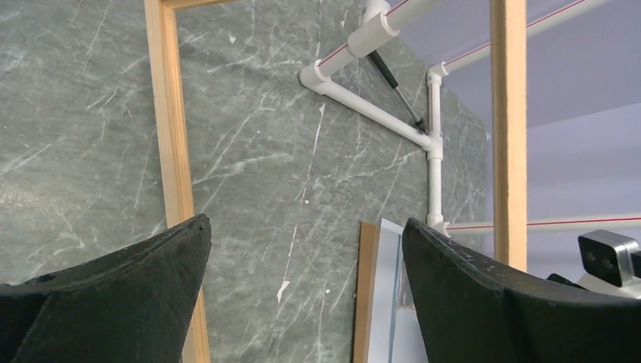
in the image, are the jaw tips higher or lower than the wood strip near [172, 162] lower
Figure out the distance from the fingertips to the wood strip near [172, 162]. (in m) 0.250 m
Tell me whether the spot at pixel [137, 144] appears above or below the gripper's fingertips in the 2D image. above
